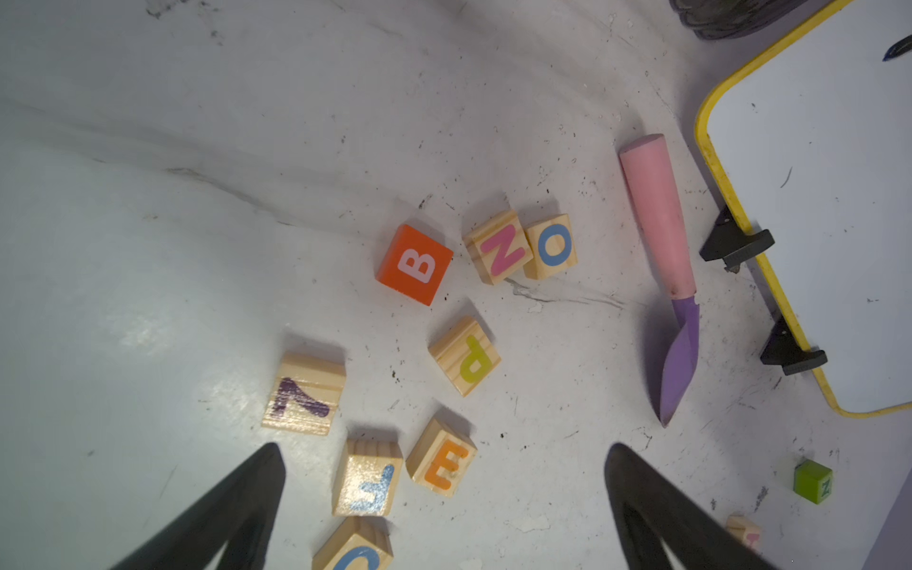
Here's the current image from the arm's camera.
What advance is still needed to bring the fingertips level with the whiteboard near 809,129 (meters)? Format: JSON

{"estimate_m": 0.160}

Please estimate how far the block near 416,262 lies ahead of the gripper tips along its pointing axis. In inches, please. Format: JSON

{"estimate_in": 3.3}

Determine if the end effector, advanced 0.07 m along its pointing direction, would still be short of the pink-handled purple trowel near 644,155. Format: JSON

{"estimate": true}

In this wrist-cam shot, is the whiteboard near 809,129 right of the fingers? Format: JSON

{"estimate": true}

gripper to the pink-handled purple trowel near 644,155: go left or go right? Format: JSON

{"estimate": "right"}

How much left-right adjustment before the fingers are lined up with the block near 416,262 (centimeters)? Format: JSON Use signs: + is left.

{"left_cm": 1.6}

